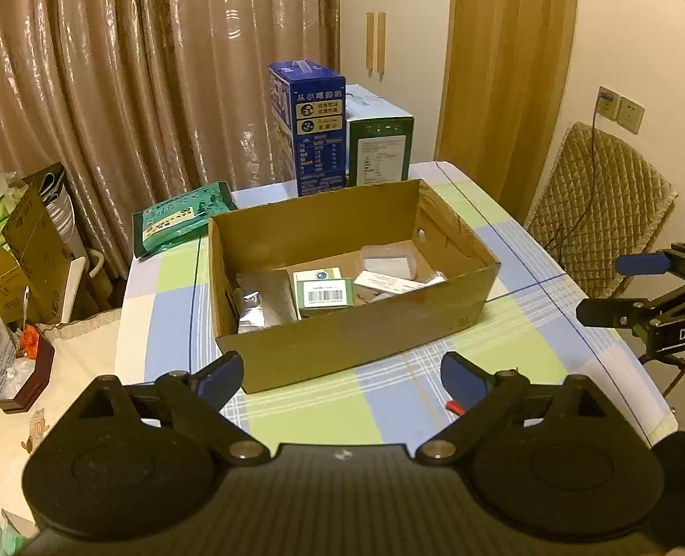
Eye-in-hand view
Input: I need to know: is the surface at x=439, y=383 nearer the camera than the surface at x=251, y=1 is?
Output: Yes.
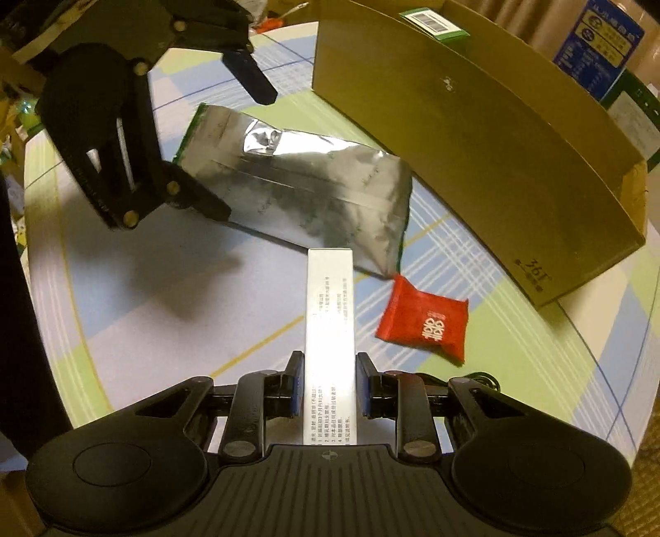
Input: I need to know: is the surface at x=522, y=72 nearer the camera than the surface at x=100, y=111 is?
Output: No.
